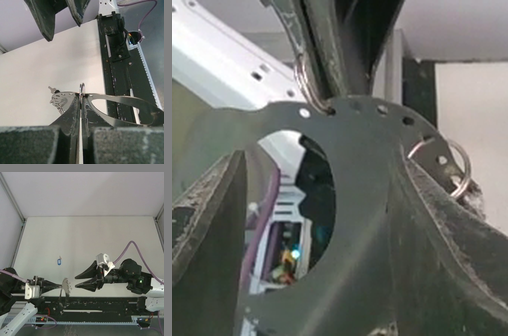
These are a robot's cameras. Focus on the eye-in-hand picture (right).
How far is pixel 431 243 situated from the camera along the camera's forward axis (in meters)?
0.096

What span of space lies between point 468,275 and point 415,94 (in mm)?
642

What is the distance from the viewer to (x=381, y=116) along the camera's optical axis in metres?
0.212

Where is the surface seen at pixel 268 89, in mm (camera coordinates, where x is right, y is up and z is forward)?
(-54, 59, 479)

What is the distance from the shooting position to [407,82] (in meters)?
0.728

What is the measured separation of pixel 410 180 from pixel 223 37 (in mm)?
398

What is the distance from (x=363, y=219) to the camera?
0.218 metres

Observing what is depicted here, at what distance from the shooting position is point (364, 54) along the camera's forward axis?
0.759 feet

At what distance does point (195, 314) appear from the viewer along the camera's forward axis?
8.7 centimetres

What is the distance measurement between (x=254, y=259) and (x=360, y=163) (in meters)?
0.384

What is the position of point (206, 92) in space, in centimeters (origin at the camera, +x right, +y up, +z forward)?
(-10.6, 6.0, 50.5)

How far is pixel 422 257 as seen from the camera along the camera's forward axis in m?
0.098

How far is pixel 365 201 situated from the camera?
21.7 cm

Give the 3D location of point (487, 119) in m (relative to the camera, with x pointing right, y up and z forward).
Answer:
(0.155, 0.052, 0.677)

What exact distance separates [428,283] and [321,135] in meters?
0.126

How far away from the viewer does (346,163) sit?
0.707 ft
